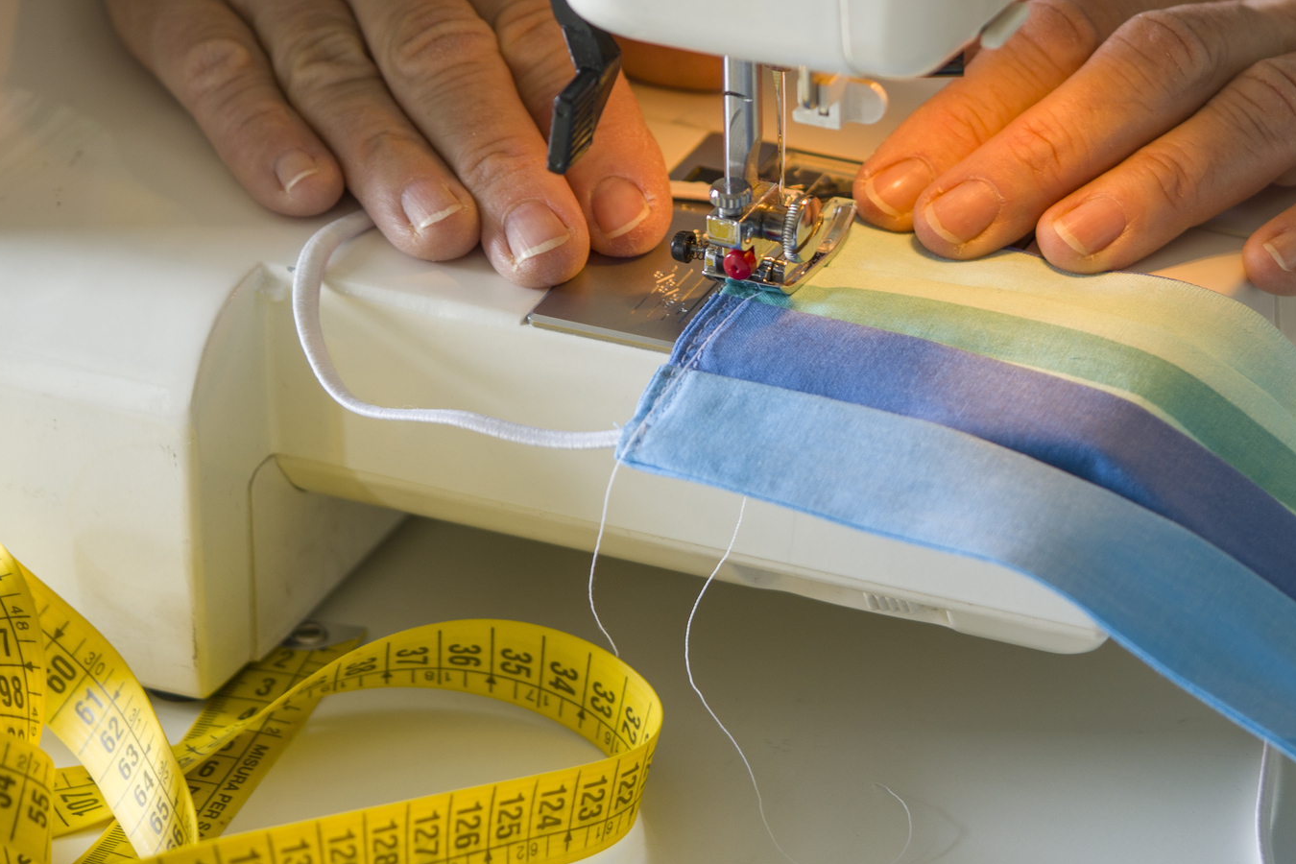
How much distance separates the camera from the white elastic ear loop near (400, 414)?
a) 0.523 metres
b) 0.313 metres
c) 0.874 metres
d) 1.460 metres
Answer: a
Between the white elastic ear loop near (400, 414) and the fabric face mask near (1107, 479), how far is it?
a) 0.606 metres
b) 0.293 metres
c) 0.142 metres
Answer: c
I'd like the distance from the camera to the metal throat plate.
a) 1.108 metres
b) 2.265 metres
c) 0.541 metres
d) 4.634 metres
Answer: c
